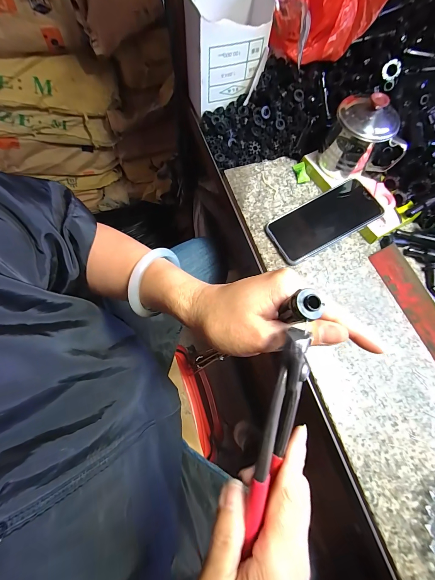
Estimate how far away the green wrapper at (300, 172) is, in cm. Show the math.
Opposite edges: (297, 163), (304, 183)
Physical size across the line of sight ~ 3.5 cm
Apparent size = sqrt((304 - 297)**2 + (183 - 163)**2) = 21 px
Focal length ~ 260 px
Depth = focal length * physical size / apparent size = 260 * 3.5 / 21 = 43.3 cm
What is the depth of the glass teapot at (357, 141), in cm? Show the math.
Opposite edges: (319, 151), (406, 151)
Physical size across the line of sight ~ 12.4 cm
Apparent size = 406 - 319 = 87 px
Depth = focal length * physical size / apparent size = 260 * 12.4 / 87 = 37.1 cm
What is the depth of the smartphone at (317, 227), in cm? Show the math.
Opposite edges: (275, 248), (371, 195)
Physical size across the line of sight ~ 15.8 cm
Apparent size = sqrt((371 - 275)**2 + (248 - 195)**2) = 110 px
Depth = focal length * physical size / apparent size = 260 * 15.8 / 110 = 37.3 cm
